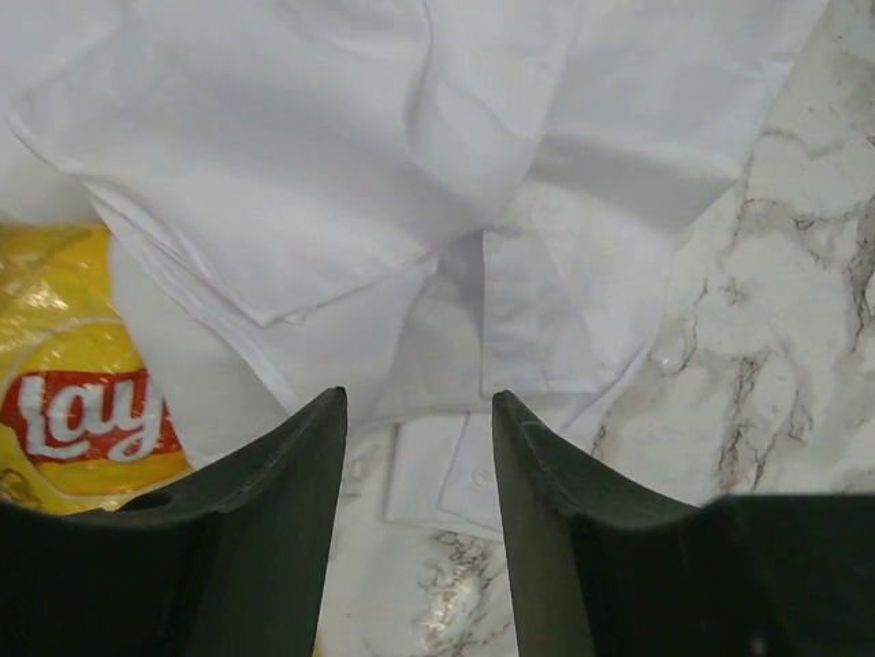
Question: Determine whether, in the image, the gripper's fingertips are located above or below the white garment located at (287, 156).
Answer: below

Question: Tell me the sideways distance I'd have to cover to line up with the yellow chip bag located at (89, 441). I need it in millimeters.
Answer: left 141 millimeters

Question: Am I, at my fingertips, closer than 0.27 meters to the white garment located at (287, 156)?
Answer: yes

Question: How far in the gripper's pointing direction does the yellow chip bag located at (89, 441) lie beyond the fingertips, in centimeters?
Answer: 2.7 centimeters

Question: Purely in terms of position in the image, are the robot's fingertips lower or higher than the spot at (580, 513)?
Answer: higher

